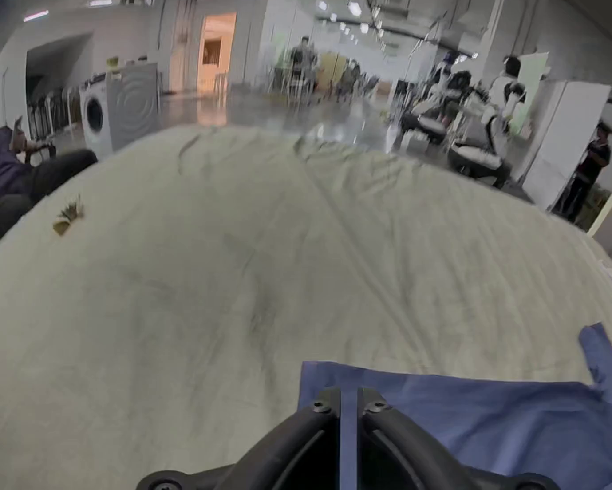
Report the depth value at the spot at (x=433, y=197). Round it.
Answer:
0.55m
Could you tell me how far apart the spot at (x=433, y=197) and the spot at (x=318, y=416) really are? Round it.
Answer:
0.59m
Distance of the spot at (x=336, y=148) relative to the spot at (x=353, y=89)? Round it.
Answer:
5.97m
